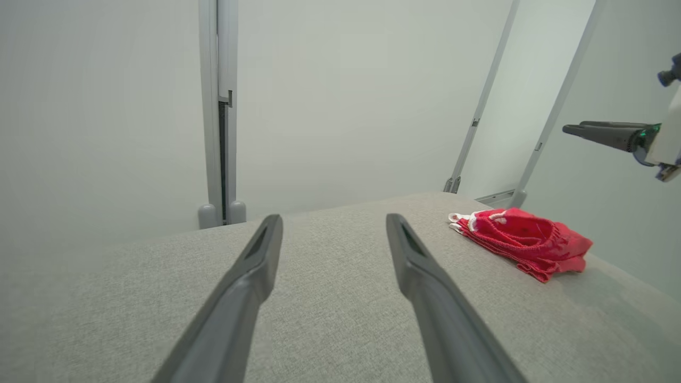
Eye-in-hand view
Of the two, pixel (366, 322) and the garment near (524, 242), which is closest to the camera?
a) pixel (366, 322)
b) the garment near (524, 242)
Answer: a) pixel (366, 322)
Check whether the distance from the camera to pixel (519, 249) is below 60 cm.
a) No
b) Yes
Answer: b) Yes
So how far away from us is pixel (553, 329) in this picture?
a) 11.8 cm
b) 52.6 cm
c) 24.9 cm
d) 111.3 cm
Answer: c) 24.9 cm
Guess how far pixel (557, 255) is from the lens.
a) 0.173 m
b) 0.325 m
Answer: b) 0.325 m
